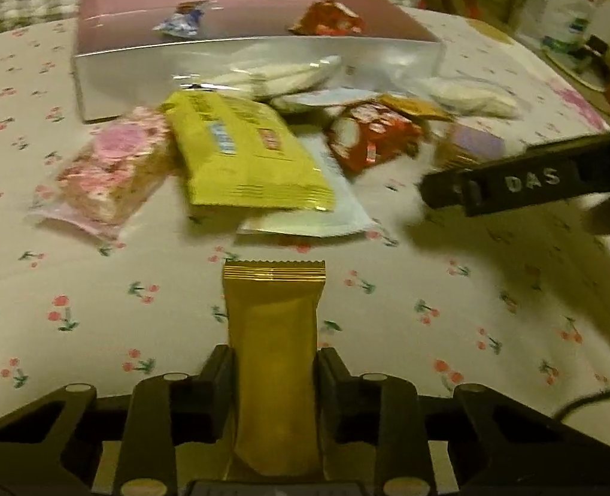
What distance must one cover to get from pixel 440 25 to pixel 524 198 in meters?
0.371

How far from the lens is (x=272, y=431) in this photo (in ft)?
0.408

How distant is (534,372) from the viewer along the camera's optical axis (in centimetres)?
18.1

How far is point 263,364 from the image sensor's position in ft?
0.426

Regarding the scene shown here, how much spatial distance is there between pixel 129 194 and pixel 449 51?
14.01 inches

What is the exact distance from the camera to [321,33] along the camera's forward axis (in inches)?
13.08

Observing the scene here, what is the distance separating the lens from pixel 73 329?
165 mm

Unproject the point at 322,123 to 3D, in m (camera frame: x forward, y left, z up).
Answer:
(0.255, -0.011, 0.073)

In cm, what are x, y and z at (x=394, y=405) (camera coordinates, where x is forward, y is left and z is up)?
(9.0, -1.9, -3.3)

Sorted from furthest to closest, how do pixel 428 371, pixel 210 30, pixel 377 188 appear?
pixel 210 30 > pixel 377 188 > pixel 428 371

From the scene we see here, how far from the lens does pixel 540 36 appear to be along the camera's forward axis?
57.27 inches

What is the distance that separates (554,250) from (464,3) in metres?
1.339

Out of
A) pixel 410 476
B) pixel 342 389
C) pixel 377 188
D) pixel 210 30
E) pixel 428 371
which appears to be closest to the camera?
pixel 410 476

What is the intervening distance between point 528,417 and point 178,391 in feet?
0.258

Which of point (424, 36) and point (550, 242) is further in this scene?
point (424, 36)

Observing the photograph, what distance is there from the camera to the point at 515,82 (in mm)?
390

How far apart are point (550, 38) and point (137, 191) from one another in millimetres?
1821

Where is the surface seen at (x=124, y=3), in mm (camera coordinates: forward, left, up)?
(359, 170, 238)

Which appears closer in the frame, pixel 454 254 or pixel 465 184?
pixel 465 184

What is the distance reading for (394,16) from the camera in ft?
1.119

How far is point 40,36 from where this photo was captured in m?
0.326

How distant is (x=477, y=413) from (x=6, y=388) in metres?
0.167

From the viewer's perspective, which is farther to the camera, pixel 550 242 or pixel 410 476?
pixel 550 242
